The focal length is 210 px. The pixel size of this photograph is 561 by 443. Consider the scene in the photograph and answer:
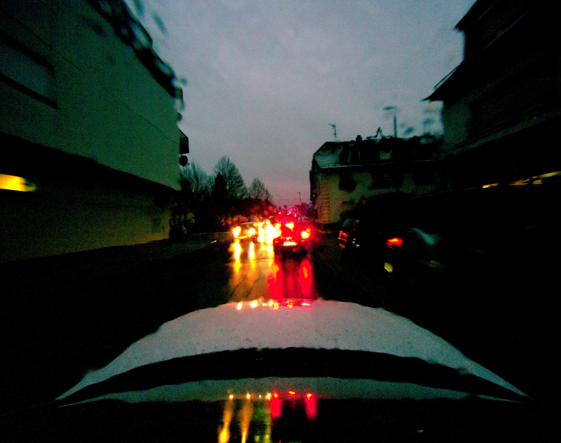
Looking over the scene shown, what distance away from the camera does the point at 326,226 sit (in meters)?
19.7

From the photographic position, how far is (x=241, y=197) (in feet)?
110

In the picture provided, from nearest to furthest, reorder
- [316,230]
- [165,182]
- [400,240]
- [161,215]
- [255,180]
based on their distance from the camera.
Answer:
1. [400,240]
2. [165,182]
3. [161,215]
4. [316,230]
5. [255,180]

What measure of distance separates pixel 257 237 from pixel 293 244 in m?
8.27

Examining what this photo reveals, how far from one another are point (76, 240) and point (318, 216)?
78.2 ft

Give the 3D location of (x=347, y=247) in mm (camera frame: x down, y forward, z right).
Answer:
(996, 7811, 2353)

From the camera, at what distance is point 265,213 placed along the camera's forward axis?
77.4 meters

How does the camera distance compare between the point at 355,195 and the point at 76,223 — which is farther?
the point at 355,195

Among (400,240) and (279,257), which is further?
(279,257)

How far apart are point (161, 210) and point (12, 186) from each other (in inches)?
283

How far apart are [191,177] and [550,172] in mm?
19357

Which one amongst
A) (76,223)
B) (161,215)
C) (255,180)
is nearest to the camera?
(76,223)

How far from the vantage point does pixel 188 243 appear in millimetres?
15007

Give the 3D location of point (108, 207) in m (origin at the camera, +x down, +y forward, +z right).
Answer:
(-0.54, 9.06, -7.60)

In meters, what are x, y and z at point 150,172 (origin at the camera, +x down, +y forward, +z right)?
(-2.43, 10.86, -6.92)

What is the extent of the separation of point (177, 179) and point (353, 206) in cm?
1613

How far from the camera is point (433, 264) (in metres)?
2.32

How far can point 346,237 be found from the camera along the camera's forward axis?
26.0ft

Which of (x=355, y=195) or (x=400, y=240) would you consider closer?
(x=400, y=240)

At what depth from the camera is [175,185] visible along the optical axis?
43.6 ft

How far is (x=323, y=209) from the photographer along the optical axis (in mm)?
21601

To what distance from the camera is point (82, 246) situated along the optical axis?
308 inches

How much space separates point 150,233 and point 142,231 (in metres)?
0.75
